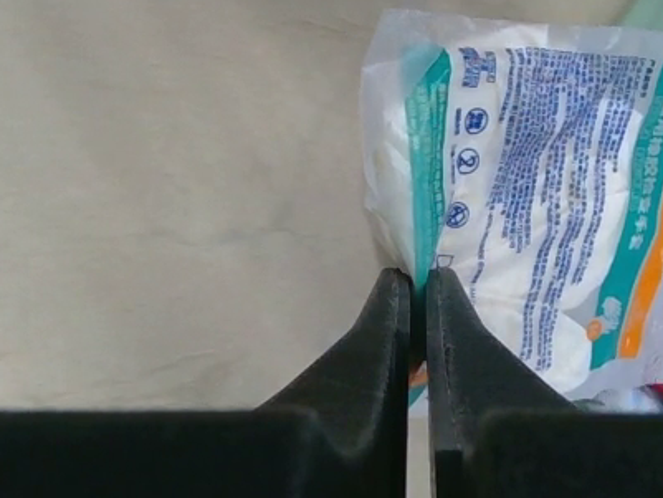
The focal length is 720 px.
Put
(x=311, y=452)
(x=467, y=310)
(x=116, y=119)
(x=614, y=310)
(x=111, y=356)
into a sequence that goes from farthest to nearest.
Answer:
(x=111, y=356) > (x=116, y=119) > (x=614, y=310) > (x=467, y=310) > (x=311, y=452)

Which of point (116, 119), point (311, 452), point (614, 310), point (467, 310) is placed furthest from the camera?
point (116, 119)

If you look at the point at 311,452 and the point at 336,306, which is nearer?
the point at 311,452

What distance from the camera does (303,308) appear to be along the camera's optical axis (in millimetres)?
335

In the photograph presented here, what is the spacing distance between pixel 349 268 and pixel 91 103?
132mm

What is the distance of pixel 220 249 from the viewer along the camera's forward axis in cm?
31.1

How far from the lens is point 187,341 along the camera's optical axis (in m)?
0.32

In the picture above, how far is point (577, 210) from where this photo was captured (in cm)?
15.9

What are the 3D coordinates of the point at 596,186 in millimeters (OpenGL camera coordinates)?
(61, 14, -158)

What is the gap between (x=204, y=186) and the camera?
30.0cm

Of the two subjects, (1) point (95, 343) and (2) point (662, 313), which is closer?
(2) point (662, 313)

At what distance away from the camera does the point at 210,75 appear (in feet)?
0.95

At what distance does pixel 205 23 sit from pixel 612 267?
18.7 cm

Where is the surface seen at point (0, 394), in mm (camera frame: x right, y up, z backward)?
(-122, -54, -289)

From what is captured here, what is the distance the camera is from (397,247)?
13.9cm

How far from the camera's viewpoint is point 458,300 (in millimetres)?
120

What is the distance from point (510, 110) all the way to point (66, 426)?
119 mm

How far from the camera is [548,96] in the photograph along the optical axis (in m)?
0.14

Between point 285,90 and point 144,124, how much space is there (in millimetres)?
58

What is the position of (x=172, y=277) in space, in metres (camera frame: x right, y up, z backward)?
(-0.064, -0.011, -0.305)

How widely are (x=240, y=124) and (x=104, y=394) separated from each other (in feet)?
0.40

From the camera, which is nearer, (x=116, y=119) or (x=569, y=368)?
(x=569, y=368)

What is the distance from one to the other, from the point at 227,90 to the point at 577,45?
0.18 meters
